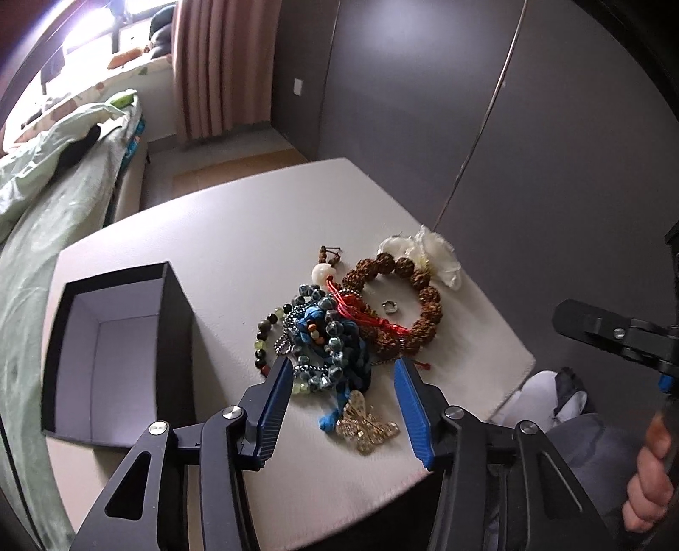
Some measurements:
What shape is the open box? Rectangular, with straight sides
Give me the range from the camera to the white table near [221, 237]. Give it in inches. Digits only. 9.1
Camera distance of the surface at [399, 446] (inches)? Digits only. 5.8
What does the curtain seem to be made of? It seems to be made of fabric.
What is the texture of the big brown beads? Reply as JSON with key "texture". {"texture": "rough and bumpy"}
